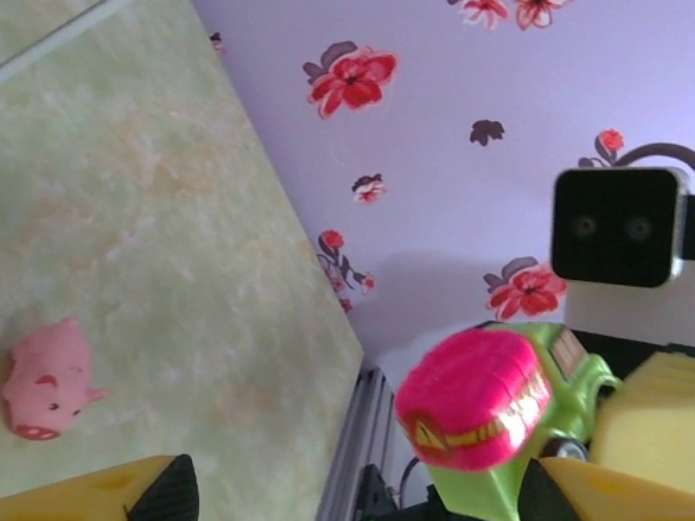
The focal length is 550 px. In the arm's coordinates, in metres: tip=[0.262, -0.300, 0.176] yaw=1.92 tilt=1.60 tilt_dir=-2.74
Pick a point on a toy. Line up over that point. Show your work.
Toy: pixel (45, 392)
Going straight down, the gripper lands: left of the image
Gap right in the image ≈ 0.000 m
Gap up in the image ≈ 0.099 m
Image right, in the arm's axes = (cos(yaw), sin(yaw)) = (cos(1.92), sin(1.92)) = (-0.342, 0.940)
Image up, in the arm's axes = (-sin(yaw), cos(yaw)) = (-0.940, -0.342)
Move = gap right · image right + gap up · image up = 0.000 · (-0.342, 0.940) + 0.099 · (-0.940, -0.342) = (-0.093, -0.034) m
Goal = tip + move = (0.262, -0.300) + (-0.093, -0.034) = (0.169, -0.334) m
Distance to move = √((-0.093)² + (-0.034)²) = 0.099 m
Lined up already (within 0.02 m)? 0.099 ≥ 0.02, so no
